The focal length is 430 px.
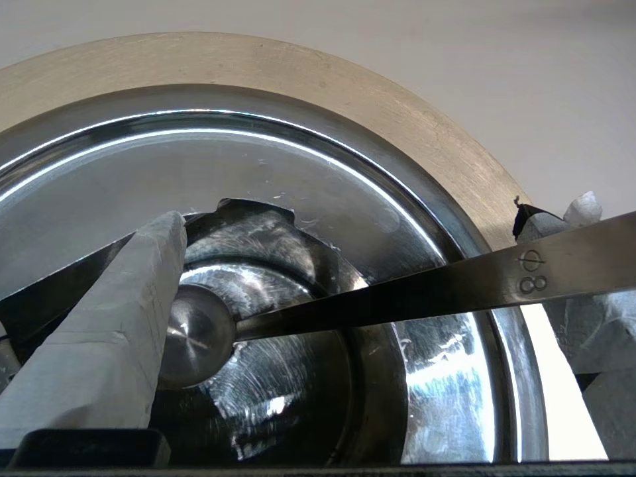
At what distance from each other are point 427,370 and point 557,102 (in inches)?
5.76

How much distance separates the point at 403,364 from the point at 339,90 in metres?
0.115

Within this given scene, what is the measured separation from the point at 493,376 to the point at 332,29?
0.548 ft

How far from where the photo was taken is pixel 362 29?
0.202m

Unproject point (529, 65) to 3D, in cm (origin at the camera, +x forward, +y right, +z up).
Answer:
(20.9, 10.5, 8.6)

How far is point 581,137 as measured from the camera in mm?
204

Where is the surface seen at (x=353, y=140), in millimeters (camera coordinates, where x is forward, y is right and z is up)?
(176, 15, 41)

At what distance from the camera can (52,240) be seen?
15.6cm

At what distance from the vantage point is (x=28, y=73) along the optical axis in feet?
0.533

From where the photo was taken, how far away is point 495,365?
0.161 m

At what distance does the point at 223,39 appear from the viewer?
0.589ft

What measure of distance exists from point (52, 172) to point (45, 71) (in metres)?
0.041

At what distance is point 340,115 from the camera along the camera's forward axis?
0.178 metres

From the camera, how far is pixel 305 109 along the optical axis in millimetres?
176

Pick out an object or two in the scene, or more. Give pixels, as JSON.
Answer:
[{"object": "ladle handle", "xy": [554, 271]}]
